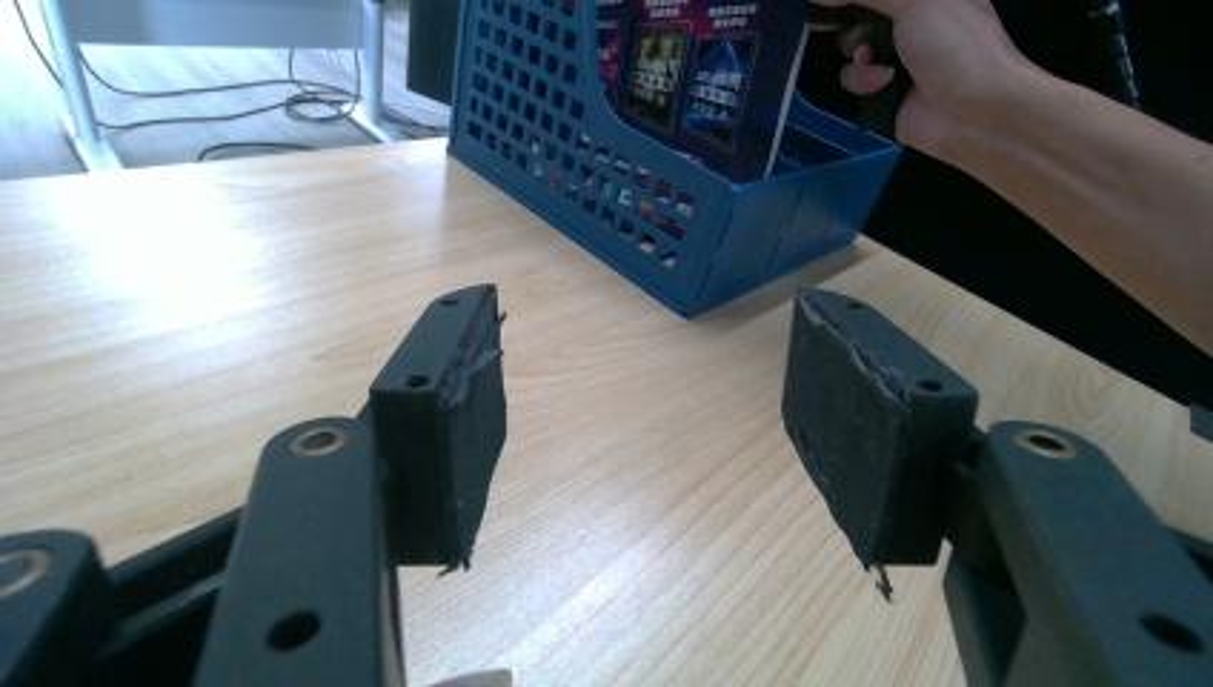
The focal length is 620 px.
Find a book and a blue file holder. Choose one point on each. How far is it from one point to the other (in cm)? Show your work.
Book: pixel (696, 55), depth ≈ 38.6 cm
Blue file holder: pixel (702, 236), depth ≈ 35.9 cm
Gap across the image ≈ 11.7 cm
Depth gap = 38.6 − 35.9 = 2.7 cm
Distance = √(gap across the image² + depth gap²) = √(11.7² + 2.7²) = 12.0 cm
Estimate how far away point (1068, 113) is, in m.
0.28
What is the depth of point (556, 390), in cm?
30.6
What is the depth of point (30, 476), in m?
0.21
